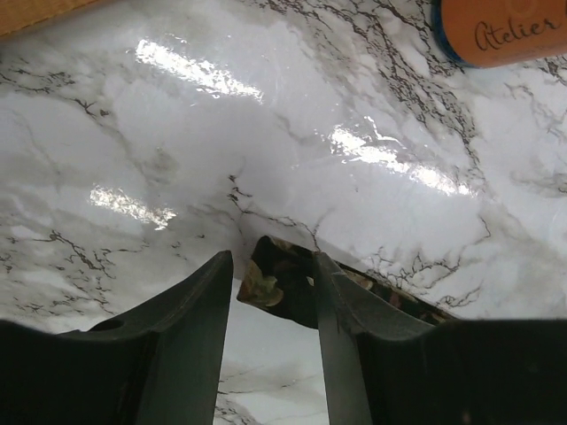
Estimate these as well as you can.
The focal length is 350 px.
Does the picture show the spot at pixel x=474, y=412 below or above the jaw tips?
below
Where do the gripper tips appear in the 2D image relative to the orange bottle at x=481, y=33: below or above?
below
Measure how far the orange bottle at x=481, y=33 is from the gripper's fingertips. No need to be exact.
13 centimeters
